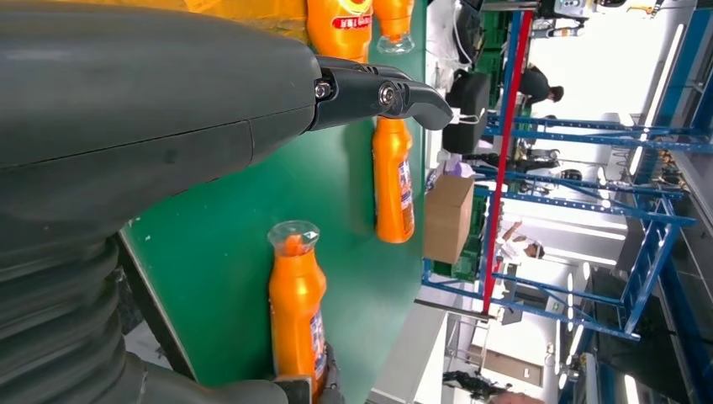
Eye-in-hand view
What distance is the point at (x=293, y=335) from the camera at? 449 millimeters.
Looking at this photo, what's the depth of the point at (x=295, y=291)? 434 millimeters.
Next, the distance between the point at (x=295, y=291) and the point at (x=296, y=263). 34 millimeters.
Is the point at (x=296, y=263) in excess of 300 millimeters from the lens? (Y/N) Y.
